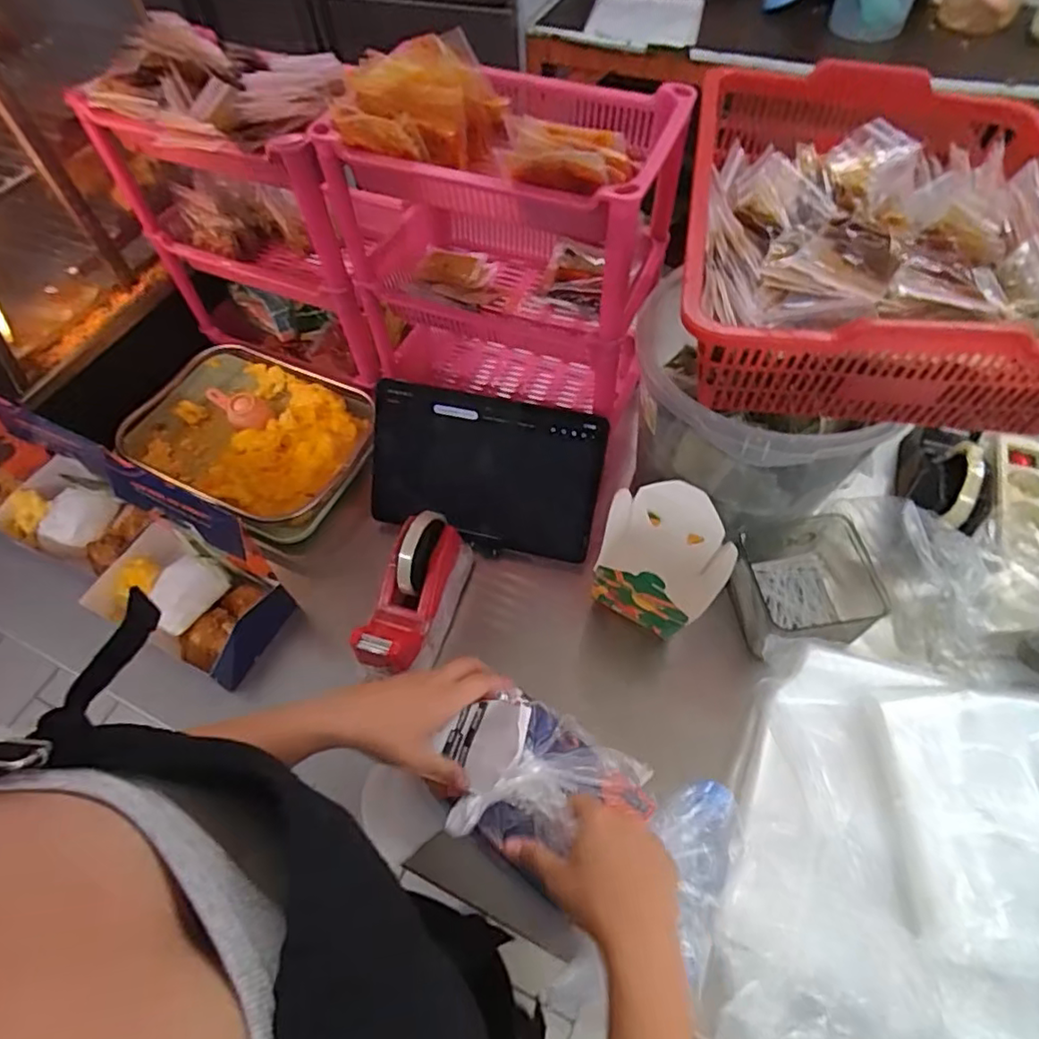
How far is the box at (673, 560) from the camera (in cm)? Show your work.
Opposite edges: (664, 481), (664, 639)
Actual size ≈ 16.1 cm
Size in pixels = 639 - 481 = 158 px
Focal length ≈ 620 px
Distance from the camera = focal length × actual size / size in pixels = 620 × 16.1 / 158 = 63.2 cm
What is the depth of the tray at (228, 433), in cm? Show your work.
Opposite edges: (164, 386), (344, 493)
Actual size ≈ 26.6 cm
Size in pixels = √((344 - 164)² + (493 - 386)²) = 209 px
Distance from the camera = focal length × actual size / size in pixels = 620 × 26.6 / 209 = 78.9 cm
